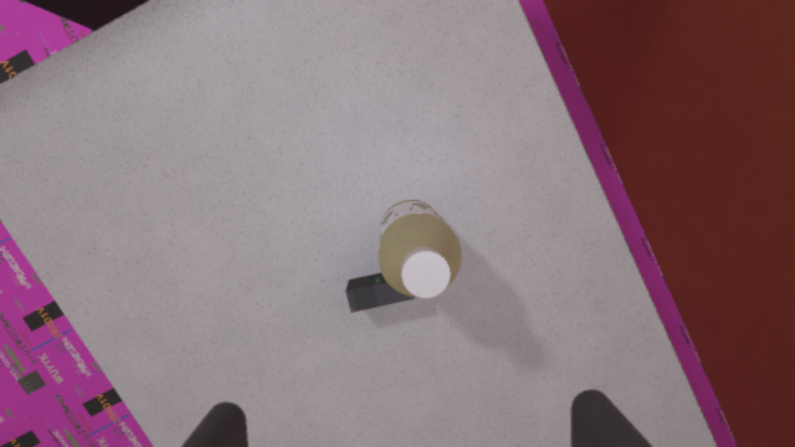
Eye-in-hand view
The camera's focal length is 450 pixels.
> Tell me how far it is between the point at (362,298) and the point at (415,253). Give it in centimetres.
14.4 cm
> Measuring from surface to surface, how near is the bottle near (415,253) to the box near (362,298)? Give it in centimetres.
0.5 cm
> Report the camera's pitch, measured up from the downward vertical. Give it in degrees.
9 degrees
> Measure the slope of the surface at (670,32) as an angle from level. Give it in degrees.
90 degrees
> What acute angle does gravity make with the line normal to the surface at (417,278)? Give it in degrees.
0 degrees
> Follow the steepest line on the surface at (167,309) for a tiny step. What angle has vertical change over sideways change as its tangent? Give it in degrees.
0 degrees
